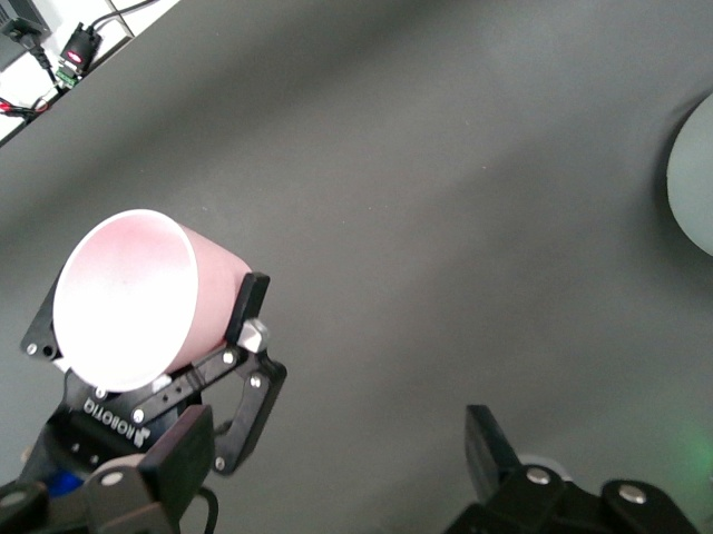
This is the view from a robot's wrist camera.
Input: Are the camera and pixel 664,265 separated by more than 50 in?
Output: No
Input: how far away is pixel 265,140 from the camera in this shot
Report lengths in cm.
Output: 60.9
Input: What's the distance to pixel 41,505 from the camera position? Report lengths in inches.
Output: 4.0
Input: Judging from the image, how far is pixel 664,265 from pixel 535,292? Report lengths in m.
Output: 0.173
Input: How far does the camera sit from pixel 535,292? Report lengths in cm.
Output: 61.2
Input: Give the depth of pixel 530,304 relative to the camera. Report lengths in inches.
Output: 24.3
